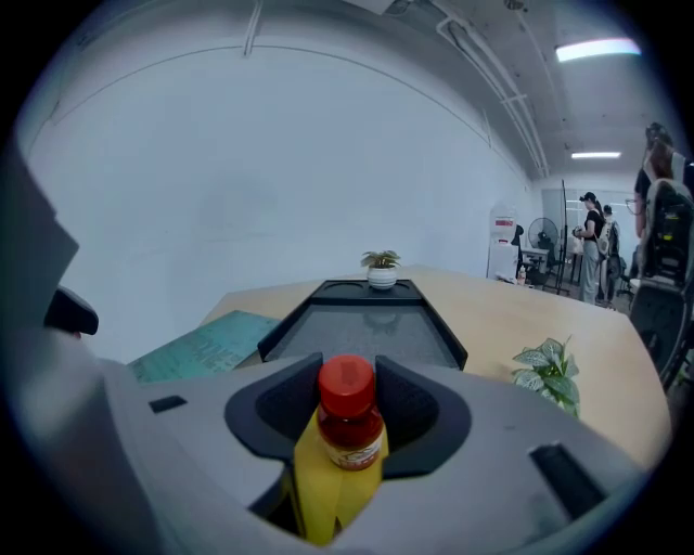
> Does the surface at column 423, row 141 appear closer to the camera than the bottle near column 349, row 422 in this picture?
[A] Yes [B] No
[B]
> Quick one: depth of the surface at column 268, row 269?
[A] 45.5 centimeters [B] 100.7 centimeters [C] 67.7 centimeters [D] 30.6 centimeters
[C]
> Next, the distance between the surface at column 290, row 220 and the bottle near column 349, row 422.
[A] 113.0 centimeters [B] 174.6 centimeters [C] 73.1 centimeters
[C]
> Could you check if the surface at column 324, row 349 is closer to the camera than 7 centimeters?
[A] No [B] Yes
[A]
